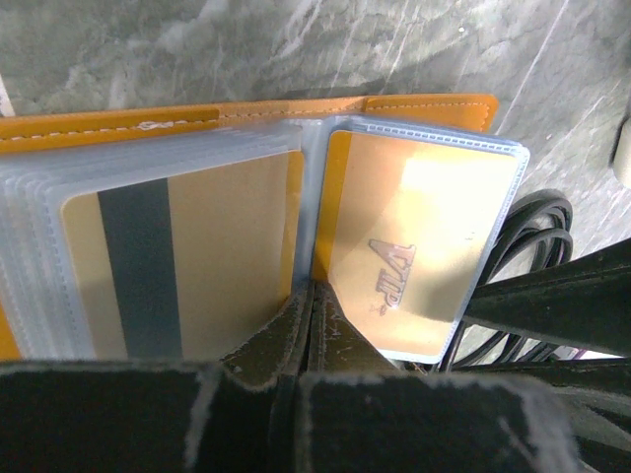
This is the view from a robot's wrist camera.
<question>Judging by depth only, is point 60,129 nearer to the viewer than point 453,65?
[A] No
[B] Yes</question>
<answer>B</answer>
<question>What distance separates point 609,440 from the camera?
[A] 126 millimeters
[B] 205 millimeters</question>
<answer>A</answer>
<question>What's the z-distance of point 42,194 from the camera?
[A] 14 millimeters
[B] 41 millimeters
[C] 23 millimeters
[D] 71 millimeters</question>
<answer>D</answer>
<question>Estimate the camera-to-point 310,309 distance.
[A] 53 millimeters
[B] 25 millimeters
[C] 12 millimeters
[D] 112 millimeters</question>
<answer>D</answer>
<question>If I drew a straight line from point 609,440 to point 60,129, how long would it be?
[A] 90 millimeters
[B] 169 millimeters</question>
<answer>B</answer>
